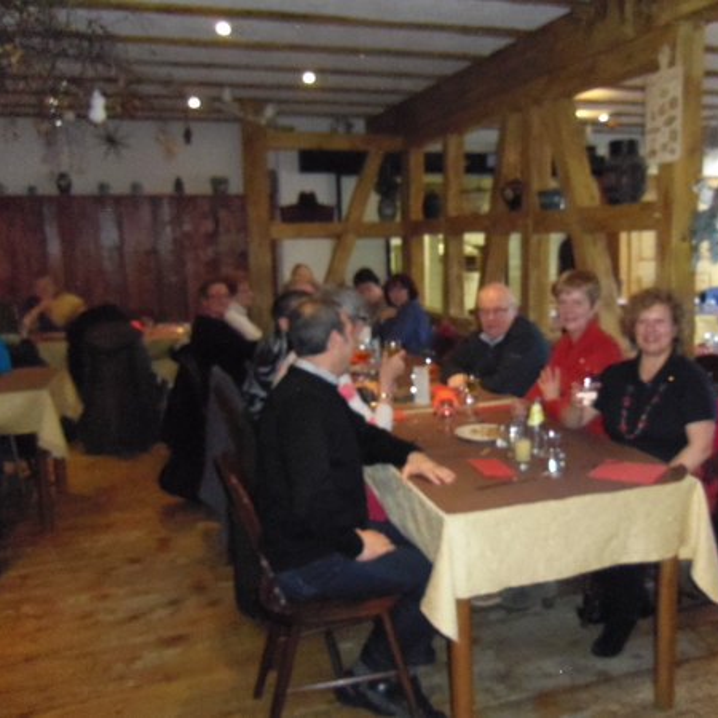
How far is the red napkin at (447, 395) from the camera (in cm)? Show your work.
Opposite edges: (430, 397), (459, 397)
Real span: about 12.8 cm
Span in the image = 459 - 430 = 29 px
Focal length: about 770 px
Depth = focal length * real span / span in the image = 770 * 12.8 / 29 = 339.9 cm
